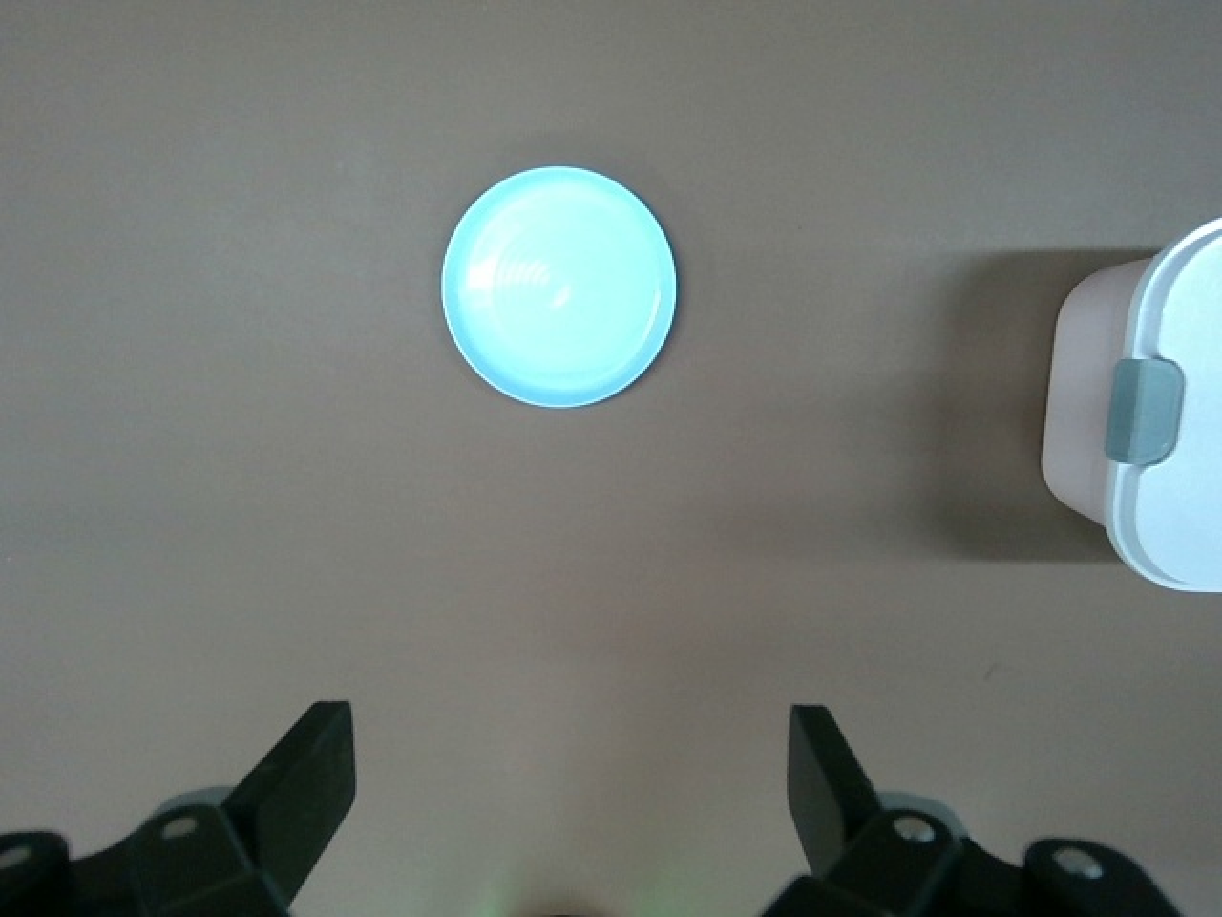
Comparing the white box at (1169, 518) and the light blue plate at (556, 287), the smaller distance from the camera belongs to the white box.
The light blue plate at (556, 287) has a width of 18.6cm.
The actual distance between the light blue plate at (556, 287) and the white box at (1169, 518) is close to 45.5cm.
